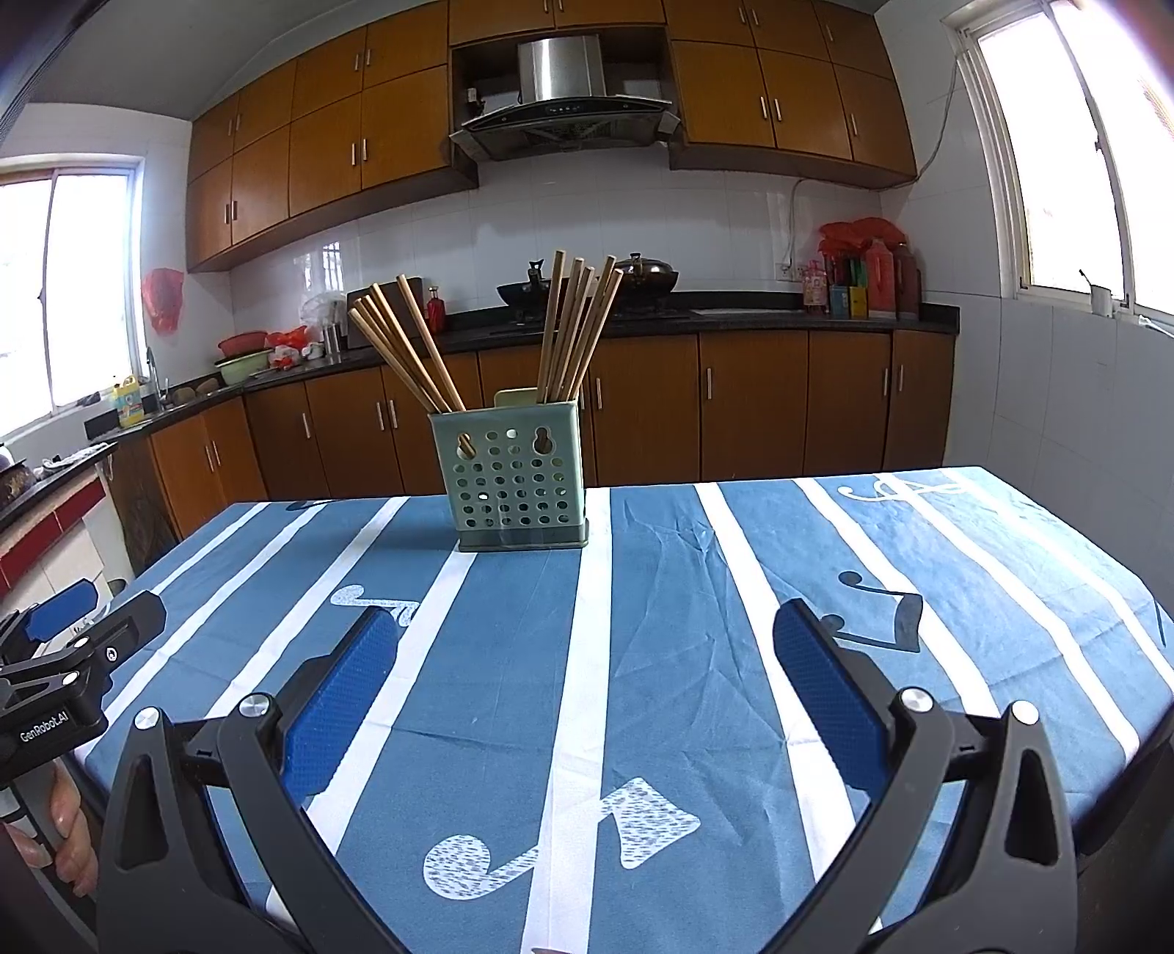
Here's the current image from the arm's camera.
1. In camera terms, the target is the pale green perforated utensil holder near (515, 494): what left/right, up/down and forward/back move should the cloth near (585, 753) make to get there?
Left by 6.5 cm, up by 13.8 cm, forward by 19.7 cm.
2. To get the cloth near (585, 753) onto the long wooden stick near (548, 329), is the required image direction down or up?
Up.
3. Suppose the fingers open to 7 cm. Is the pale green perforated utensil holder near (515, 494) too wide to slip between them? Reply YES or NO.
YES.
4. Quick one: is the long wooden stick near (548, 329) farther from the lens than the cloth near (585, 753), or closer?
Farther.
